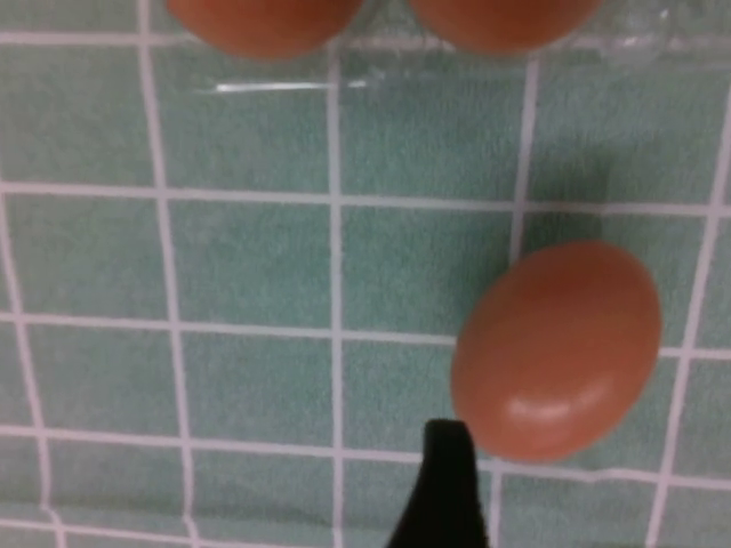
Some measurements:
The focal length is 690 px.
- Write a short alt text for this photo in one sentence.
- A brown egg lies on a green surface with a pale grid, with two more at the top edge by clear plastic.
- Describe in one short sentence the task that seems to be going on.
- A robot or hand-held gripper seems to be moving eggs to or from a clear plastic holder.
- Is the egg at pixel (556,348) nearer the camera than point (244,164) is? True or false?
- True
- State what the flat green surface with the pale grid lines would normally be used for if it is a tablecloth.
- Covering and protecting a table
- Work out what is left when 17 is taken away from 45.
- 28
